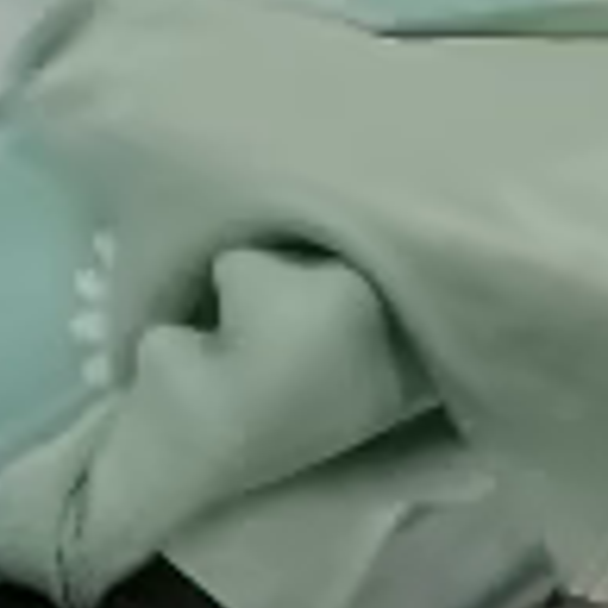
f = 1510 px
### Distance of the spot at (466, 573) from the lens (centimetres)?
About 72.1 centimetres

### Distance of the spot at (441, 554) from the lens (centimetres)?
About 71.6 centimetres

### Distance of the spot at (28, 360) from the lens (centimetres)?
About 61.9 centimetres

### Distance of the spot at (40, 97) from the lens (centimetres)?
About 64.4 centimetres

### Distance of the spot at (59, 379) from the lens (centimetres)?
About 62.5 centimetres

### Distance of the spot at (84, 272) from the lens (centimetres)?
About 64.3 centimetres

